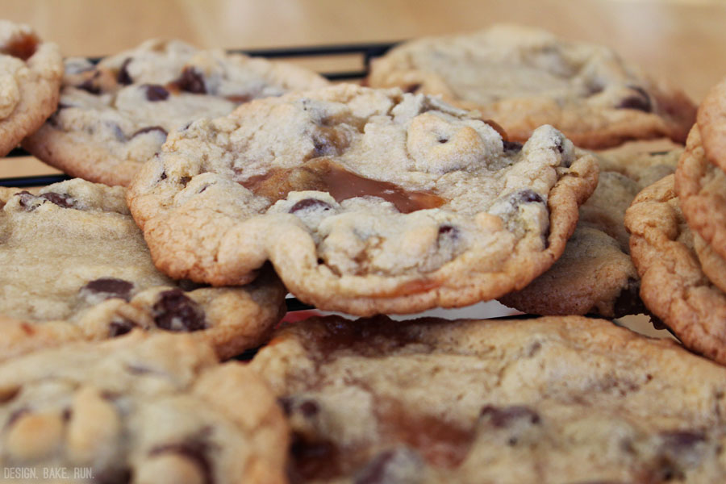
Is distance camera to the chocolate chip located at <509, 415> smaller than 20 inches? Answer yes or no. yes
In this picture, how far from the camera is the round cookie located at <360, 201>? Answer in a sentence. The range from the camera to the round cookie located at <360, 201> is 8.1 inches.
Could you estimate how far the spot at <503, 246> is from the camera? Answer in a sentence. The camera sees the spot at <503, 246> at a depth of 7.6 inches.
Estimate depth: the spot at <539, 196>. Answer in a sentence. The spot at <539, 196> appears at a camera distance of 8.0 inches.
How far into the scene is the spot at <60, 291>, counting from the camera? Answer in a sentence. The spot at <60, 291> sits 7.7 inches from the camera.
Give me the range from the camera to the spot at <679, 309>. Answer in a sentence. The spot at <679, 309> appears at a camera distance of 7.7 inches.
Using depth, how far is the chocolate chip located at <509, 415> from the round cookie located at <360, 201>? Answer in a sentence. The 3D distance between the chocolate chip located at <509, 415> and the round cookie located at <360, 201> comes to 2.1 inches.
